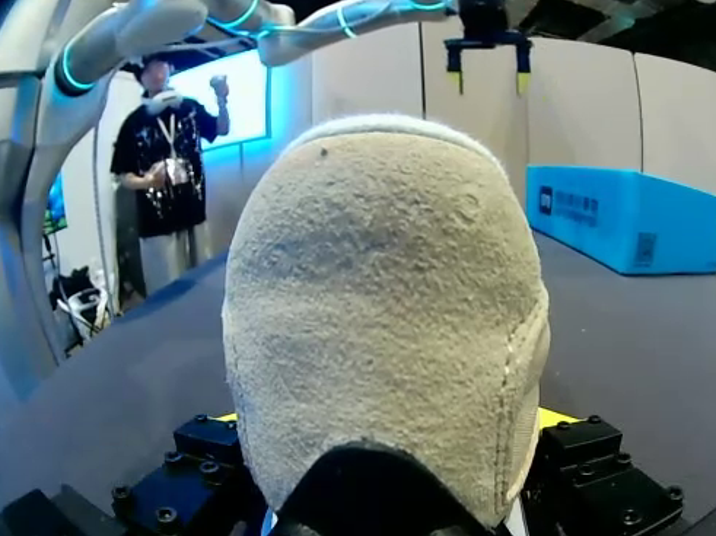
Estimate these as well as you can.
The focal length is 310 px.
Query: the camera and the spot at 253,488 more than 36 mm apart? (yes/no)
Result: Yes.
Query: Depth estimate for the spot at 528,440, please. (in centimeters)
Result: I'd say 5.7 cm.
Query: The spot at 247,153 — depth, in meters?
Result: Estimated at 1.849 m.
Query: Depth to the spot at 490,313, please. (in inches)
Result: I'd say 2.1 in.
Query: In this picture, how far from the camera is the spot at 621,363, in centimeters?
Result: About 14.3 cm.
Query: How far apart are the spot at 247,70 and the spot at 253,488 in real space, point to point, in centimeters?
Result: Around 218.6 cm, point to point.
